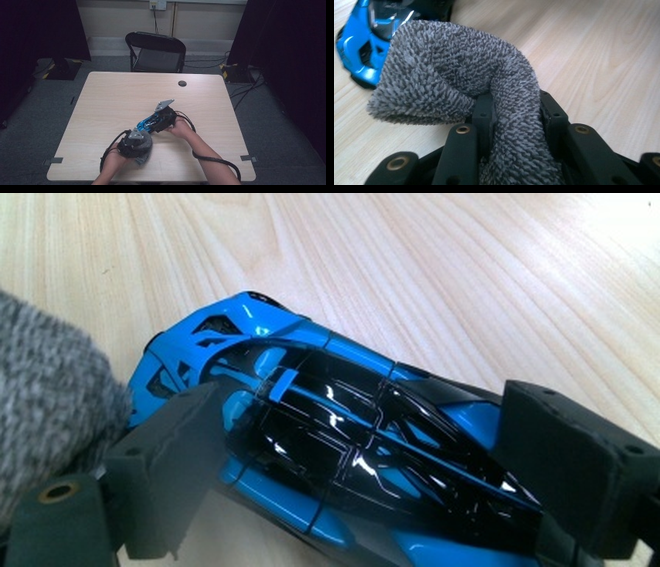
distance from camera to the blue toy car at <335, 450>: 87 millimetres
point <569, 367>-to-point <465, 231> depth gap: 40 millimetres
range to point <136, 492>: 56 millimetres
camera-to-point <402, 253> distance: 173 millimetres
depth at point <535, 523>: 74 millimetres
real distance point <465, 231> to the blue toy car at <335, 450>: 153 millimetres
